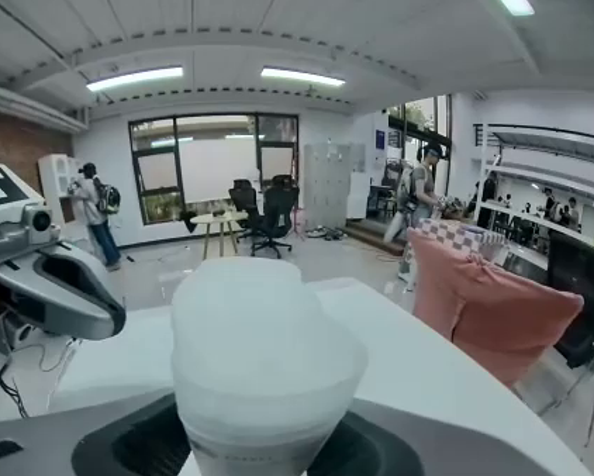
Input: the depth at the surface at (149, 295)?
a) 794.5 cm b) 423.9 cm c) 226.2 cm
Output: c
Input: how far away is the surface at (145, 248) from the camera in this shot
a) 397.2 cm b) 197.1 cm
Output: a
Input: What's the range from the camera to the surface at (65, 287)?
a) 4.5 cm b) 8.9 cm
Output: b
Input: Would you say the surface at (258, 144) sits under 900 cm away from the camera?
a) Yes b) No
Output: a
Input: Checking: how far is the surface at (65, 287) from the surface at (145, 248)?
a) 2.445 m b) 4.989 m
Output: b
